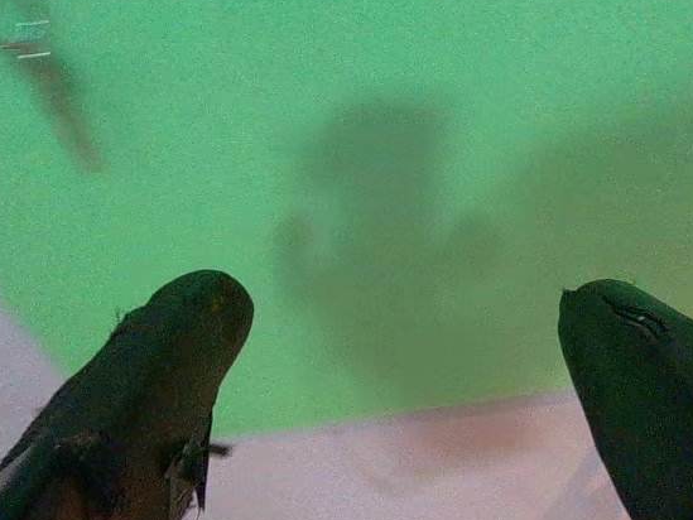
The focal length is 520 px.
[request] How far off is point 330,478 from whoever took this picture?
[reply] Around 34.7 cm.
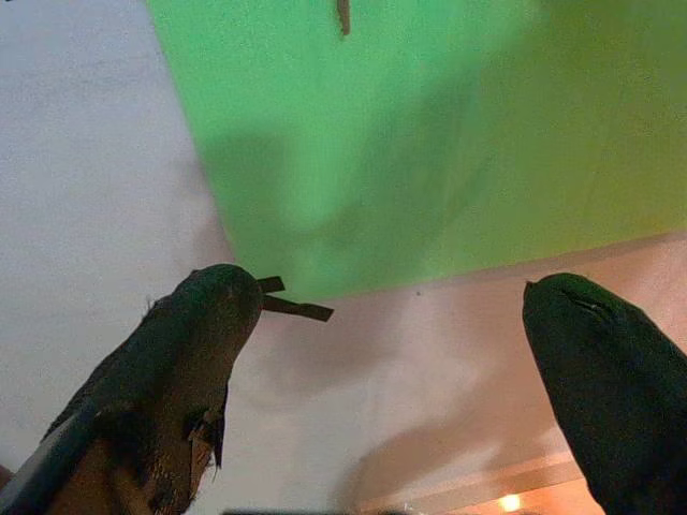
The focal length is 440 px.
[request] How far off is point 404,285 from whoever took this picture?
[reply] Around 35.6 cm.
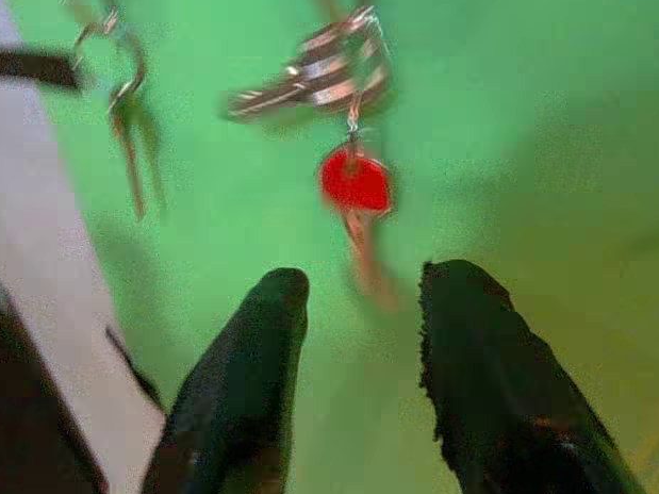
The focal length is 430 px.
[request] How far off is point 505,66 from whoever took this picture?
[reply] Around 7.7 cm.
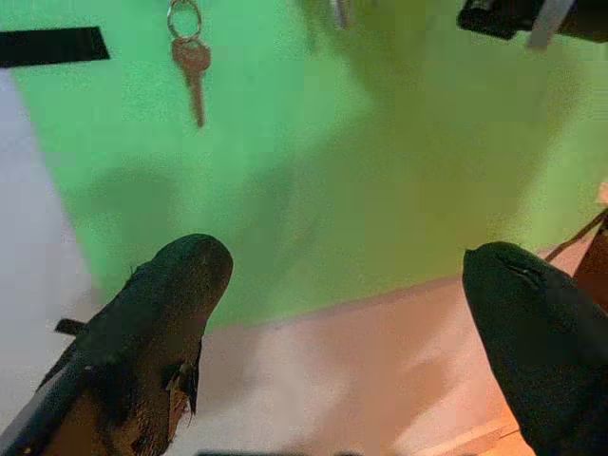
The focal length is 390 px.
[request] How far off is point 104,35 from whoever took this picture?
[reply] Around 20.3 cm.
